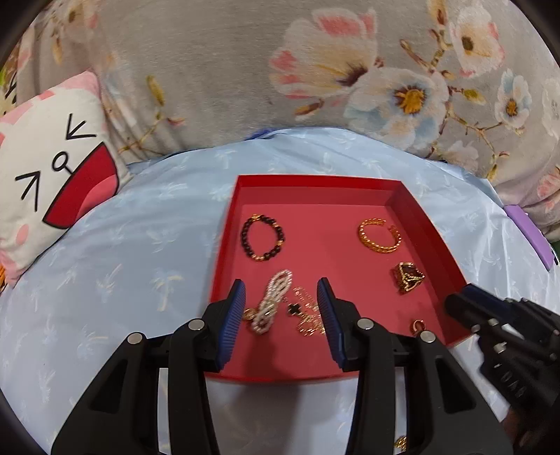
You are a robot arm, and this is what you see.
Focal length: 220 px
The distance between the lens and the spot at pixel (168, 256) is 0.236 m.
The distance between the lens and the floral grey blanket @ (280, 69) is 0.286 m.
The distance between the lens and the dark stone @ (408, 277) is 0.204 m.
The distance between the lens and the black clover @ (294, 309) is 0.191 m.
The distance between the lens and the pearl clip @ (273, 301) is 0.187 m.
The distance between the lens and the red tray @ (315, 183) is 0.288 m.
